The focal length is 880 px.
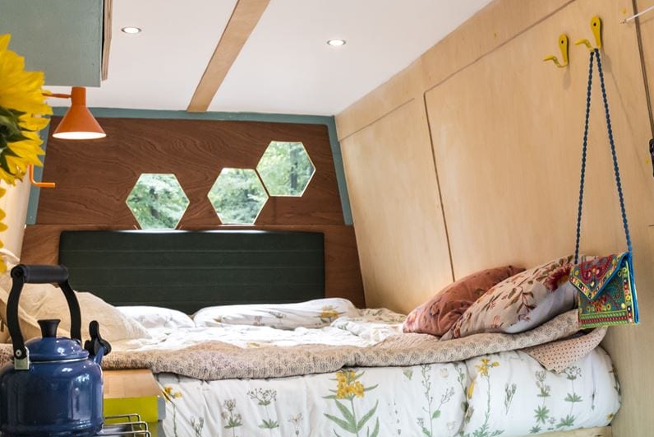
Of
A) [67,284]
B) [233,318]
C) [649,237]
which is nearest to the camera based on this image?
[67,284]

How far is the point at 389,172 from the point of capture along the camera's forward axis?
4907mm

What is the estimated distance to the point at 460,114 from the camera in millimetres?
3830

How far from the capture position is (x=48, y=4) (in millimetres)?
1700

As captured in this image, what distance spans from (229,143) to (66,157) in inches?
39.6

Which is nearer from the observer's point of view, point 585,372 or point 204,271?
point 585,372

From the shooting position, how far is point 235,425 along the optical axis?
251cm

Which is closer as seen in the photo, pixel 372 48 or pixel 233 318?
pixel 372 48

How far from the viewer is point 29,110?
0.99 metres

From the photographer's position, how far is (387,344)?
3299mm

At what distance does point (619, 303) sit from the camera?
2.43 m

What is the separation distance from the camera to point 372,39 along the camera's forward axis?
3949mm

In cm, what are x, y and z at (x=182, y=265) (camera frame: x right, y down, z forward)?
(-91, 30, 561)

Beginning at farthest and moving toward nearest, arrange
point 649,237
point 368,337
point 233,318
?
point 233,318 > point 368,337 > point 649,237

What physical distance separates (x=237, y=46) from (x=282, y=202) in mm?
1908

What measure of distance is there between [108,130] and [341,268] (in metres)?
1.72

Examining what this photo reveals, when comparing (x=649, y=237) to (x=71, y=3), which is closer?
(x=71, y=3)

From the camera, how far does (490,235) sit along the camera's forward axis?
3.74 m

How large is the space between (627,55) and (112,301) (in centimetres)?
384

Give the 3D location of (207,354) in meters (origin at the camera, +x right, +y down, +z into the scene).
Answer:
(-0.35, 0.40, 2.60)

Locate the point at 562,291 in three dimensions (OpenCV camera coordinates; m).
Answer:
(0.77, 0.24, 2.84)

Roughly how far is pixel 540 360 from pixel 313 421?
74cm

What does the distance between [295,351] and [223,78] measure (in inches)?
91.2
